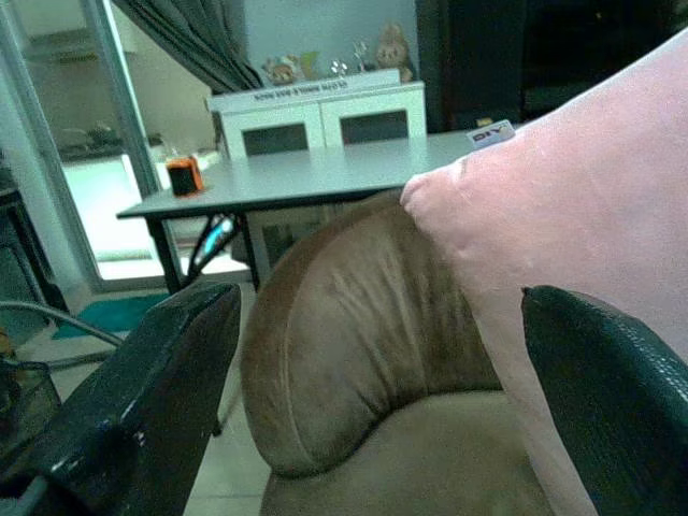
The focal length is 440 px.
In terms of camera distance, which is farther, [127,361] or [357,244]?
[357,244]

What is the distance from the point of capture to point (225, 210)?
945 millimetres

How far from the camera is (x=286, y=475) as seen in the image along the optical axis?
637mm

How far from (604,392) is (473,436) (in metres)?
0.664

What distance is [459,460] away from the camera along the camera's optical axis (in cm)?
62.7

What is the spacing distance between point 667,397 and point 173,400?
0.073 m

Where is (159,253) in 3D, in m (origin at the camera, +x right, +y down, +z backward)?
(-0.451, -0.016, -1.035)

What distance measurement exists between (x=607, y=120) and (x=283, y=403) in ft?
1.645

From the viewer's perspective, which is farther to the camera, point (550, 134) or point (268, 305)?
point (268, 305)

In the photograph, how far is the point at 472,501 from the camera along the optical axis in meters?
0.558

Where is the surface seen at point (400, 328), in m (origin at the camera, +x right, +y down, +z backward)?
(0.085, 0.114, -0.727)

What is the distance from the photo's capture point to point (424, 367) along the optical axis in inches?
29.51

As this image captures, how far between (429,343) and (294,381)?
0.845 ft

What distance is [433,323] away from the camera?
2.436 ft

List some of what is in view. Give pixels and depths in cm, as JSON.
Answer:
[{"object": "pillow", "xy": [581, 215], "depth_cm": 27.3}]

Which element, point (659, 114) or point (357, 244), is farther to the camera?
point (357, 244)

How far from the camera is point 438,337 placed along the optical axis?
2.445 feet

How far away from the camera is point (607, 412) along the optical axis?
2.87 inches
